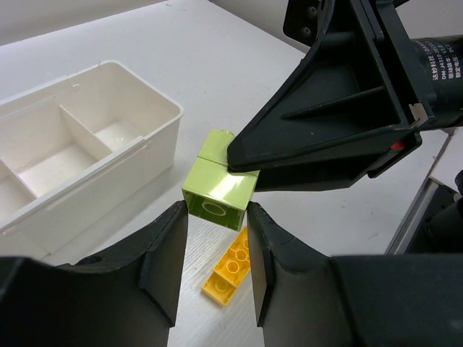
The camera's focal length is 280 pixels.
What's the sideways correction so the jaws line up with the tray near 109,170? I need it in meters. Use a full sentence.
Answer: Measured sideways from the fingers, the position of the tray near 109,170 is 0.117 m left.
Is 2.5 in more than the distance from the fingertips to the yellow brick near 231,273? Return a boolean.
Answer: False
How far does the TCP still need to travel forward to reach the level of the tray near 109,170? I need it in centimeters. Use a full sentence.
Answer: The approach-axis offset between the TCP and the tray near 109,170 is 10.1 cm.
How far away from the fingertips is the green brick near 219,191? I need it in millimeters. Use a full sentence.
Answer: Measured at the fingertips, my distance to the green brick near 219,191 is 18 mm.
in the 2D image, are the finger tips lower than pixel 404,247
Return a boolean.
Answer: False.
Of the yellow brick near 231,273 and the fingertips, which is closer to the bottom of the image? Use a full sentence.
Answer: The yellow brick near 231,273 is nearer the bottom of the image than the fingertips.
